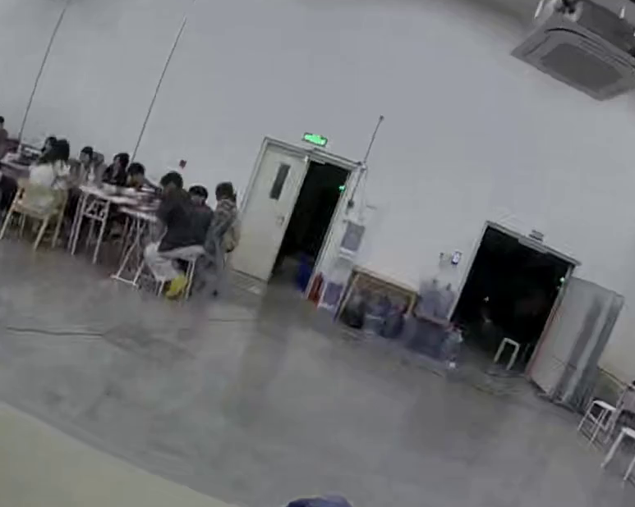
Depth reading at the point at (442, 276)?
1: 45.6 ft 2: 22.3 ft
2: 22.3 ft
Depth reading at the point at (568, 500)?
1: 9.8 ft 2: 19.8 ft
1: 9.8 ft
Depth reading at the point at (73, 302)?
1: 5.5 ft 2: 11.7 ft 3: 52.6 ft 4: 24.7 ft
2: 11.7 ft
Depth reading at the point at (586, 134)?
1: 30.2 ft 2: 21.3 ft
2: 21.3 ft
